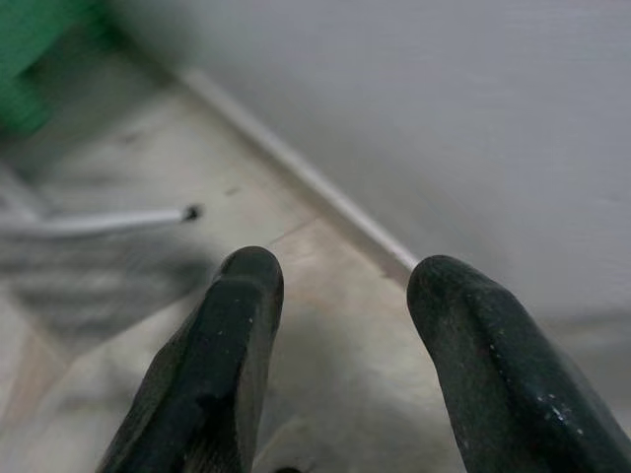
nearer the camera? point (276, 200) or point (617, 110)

The nearer one is point (617, 110).

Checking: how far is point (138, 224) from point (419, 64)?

Roughly 0.551 meters.

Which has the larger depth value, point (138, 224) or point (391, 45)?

point (138, 224)

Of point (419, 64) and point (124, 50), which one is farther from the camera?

Point (124, 50) is the farther one.

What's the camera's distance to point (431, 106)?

Depth: 0.422 meters.

